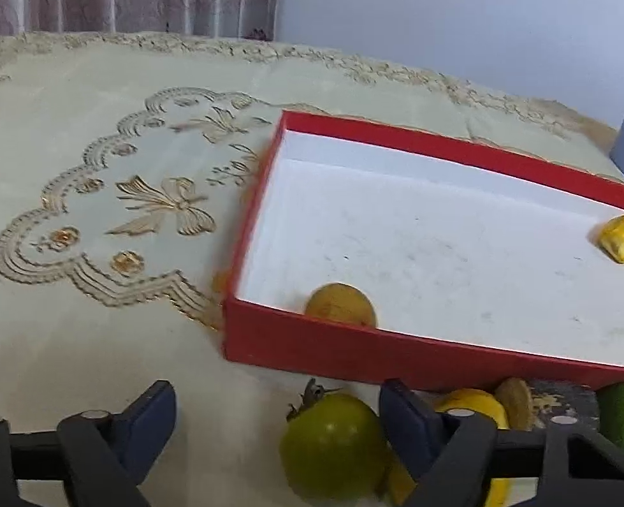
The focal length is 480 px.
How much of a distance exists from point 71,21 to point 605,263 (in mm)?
1013

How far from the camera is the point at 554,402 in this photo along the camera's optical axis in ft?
0.50

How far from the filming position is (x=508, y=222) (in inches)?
11.92

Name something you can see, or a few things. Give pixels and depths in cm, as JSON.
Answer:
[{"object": "green tomato", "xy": [336, 448], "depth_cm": 13.2}, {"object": "red tray", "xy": [473, 355], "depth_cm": 16.5}]

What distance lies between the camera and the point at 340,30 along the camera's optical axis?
1214mm

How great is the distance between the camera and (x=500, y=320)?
0.742ft

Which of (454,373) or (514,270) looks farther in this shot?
(514,270)

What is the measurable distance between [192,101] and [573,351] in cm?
35.2

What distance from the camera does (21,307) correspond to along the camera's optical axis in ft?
0.61

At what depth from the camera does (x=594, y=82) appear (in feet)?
3.37

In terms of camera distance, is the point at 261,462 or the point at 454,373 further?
the point at 454,373

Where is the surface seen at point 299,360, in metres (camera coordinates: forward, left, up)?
(0.178, 0.005, -0.040)

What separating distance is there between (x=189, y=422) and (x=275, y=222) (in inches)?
5.20

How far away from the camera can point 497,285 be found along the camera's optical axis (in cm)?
24.8

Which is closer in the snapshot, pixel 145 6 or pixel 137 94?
pixel 137 94

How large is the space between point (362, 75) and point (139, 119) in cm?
27.3

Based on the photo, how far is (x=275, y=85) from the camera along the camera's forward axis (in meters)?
0.45

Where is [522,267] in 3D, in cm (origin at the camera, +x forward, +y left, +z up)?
(26.6, -12.7, -0.7)
